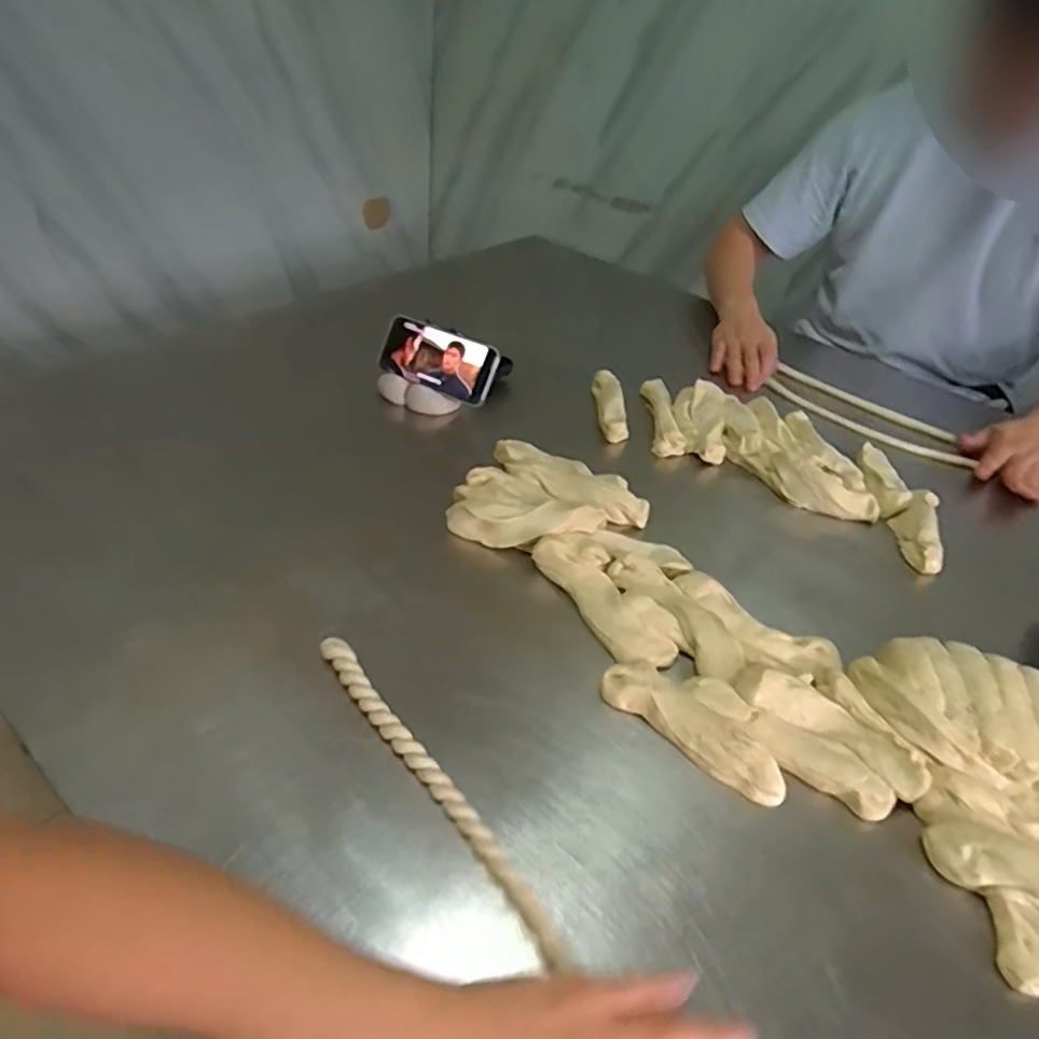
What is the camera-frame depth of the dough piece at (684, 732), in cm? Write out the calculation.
Opposite edges: (606, 670), (785, 797)
Actual size across the view ~ 15.7 cm
Size in pixels = sqrt((785 - 606)**2 + (797 - 670)**2) = 219 px
Focal length ~ 660 px
Distance from the camera = focal length * actual size / size in pixels = 660 * 15.7 / 219 = 47.3 cm
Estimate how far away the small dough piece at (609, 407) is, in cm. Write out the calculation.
Opposite edges: (602, 369), (618, 445)
Actual size across the view ~ 9.5 cm
Size in pixels = sqrt((618 - 602)**2 + (445 - 369)**2) = 78 px
Distance from the camera = focal length * actual size / size in pixels = 660 * 9.5 / 78 = 80.4 cm
